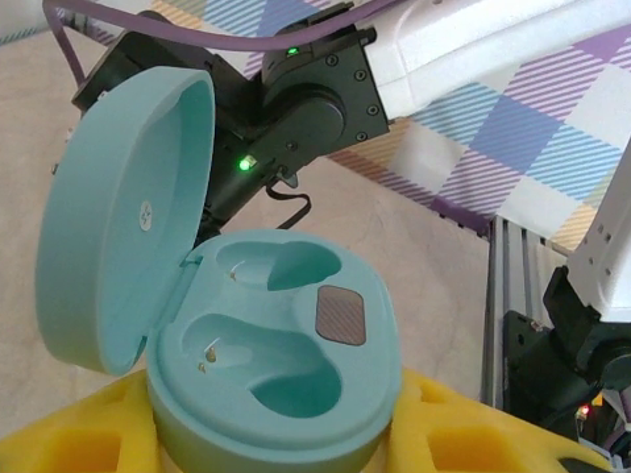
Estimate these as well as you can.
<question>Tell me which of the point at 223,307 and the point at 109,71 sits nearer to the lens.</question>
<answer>the point at 223,307</answer>
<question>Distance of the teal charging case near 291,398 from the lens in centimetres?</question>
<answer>8 centimetres</answer>
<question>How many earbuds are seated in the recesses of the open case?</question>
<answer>None</answer>
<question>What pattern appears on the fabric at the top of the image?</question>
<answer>Multicoloured checks with stripes</answer>
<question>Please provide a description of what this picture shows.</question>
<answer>A yellow gripper holds an open teal case with empty recesses, with black and white robot arm parts and a checked fabric in the background.</answer>
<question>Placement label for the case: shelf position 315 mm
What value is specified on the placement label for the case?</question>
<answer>The specified value is 315 mm.</answer>
